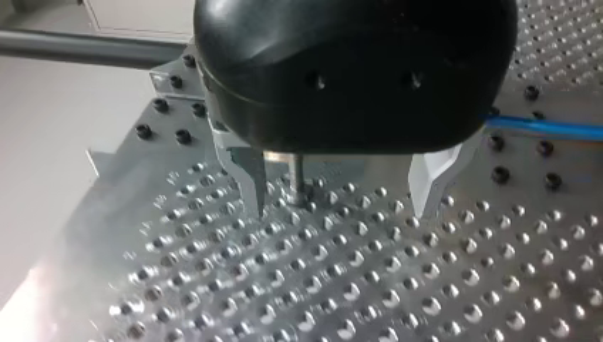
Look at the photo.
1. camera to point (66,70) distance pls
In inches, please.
62.3
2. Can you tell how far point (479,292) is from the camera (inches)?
8.8
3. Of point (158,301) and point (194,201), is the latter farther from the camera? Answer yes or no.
yes
